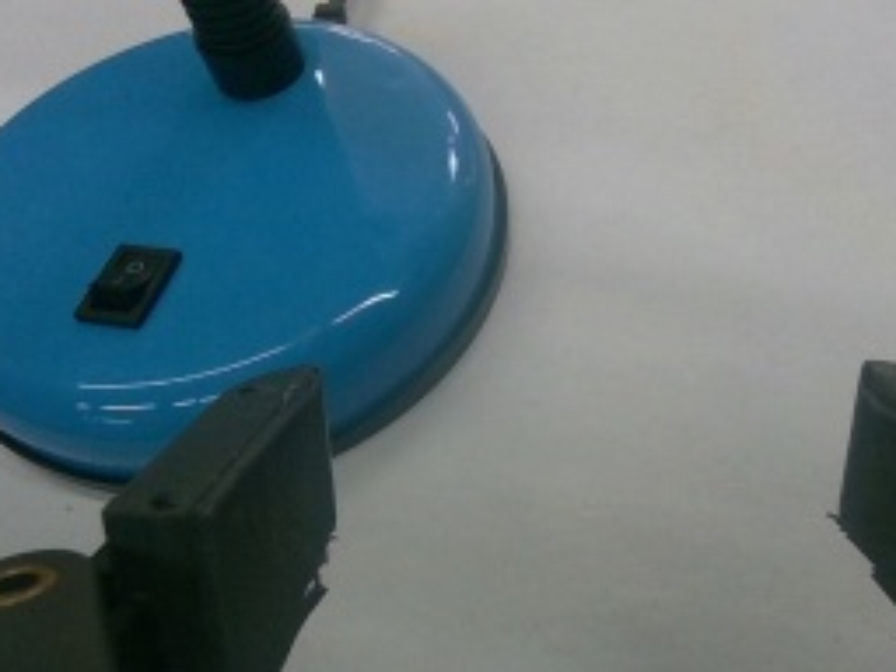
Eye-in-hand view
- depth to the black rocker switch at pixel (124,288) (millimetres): 157
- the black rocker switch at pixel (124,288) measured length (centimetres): 1.9
